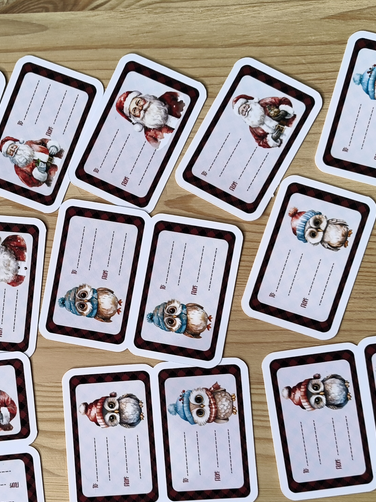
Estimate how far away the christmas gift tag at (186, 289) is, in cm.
34.2
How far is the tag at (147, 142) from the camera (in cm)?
35.0
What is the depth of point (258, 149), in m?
0.341
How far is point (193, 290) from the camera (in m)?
0.342
